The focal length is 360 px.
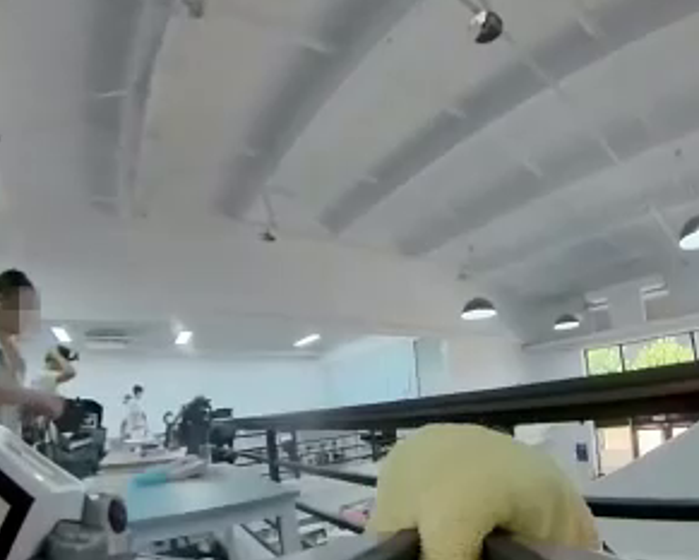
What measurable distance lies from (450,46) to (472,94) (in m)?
0.642

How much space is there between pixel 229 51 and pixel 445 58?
1.776 metres

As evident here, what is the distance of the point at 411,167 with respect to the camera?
424.2 cm

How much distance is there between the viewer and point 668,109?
282.4 centimetres

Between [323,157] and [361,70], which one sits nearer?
[361,70]

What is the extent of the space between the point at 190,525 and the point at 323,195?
14.368 feet

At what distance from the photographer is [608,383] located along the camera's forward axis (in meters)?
0.451

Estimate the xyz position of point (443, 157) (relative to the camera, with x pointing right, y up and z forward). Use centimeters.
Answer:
(100.5, 141.9, 400.5)

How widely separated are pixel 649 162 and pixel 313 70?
3.910 metres

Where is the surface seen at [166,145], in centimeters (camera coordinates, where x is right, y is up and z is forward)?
(-186.9, 137.6, 367.4)

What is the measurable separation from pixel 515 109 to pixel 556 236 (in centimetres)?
269.4

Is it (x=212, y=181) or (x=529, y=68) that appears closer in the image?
(x=529, y=68)

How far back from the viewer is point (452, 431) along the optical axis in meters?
0.112

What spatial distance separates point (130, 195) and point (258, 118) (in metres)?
1.766

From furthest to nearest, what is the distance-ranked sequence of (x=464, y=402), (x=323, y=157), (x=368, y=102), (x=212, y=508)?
(x=323, y=157) > (x=368, y=102) > (x=212, y=508) > (x=464, y=402)

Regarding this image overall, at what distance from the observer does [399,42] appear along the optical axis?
272.6 cm

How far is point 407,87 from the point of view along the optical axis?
3.293 meters

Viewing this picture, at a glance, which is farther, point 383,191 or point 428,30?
point 383,191

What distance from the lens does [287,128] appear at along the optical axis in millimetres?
3756

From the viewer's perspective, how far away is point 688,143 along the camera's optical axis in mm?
3008

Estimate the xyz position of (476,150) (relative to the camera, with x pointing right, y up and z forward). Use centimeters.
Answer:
(138.8, 153.9, 395.8)

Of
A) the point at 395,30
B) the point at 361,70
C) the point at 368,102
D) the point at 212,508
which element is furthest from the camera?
the point at 368,102

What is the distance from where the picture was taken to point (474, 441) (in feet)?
0.348
